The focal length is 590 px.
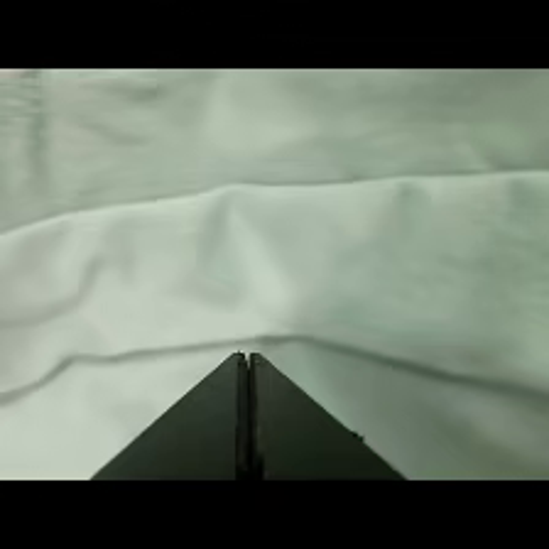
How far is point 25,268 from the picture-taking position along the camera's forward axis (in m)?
0.189

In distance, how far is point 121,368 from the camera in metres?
0.216

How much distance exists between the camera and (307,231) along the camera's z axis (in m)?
0.237

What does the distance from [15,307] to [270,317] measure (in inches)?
3.85

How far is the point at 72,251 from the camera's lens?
0.639ft

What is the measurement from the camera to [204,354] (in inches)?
9.12

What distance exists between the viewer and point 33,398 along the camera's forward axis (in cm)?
20.2

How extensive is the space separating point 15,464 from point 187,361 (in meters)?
0.070

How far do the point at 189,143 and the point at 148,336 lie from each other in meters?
0.072

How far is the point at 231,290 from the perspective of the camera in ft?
0.752

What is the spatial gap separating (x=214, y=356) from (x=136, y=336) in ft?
0.113

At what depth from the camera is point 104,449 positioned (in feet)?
0.730

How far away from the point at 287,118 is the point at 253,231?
4.3cm

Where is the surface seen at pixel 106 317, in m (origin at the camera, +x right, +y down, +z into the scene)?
(-0.053, 0.012, 0.208)

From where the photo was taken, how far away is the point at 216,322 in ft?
0.757

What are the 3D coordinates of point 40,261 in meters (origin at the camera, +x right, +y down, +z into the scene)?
(-0.070, -0.007, 0.191)

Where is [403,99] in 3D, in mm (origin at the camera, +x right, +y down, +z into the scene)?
(60, -75, 239)

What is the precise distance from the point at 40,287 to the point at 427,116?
169mm
